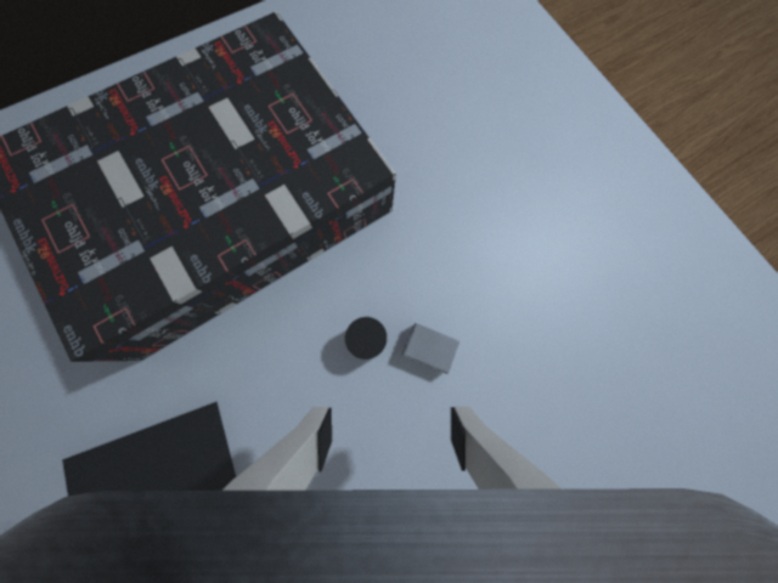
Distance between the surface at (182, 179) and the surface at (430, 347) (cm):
20.4
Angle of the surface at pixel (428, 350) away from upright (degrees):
90
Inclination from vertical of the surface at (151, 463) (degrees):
90
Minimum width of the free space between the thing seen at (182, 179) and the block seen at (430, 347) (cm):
9.0
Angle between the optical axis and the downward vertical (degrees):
12
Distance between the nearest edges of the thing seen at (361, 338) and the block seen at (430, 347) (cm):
1.4
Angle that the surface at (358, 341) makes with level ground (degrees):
0
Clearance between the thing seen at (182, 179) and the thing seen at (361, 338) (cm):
6.5
